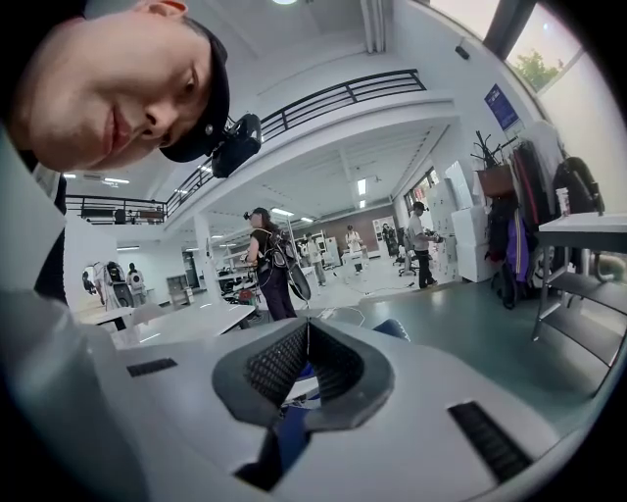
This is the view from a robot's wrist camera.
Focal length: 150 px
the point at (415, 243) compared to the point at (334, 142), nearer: the point at (334, 142)
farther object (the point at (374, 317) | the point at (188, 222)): the point at (188, 222)
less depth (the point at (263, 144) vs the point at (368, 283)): the point at (263, 144)
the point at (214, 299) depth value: 3.21 m
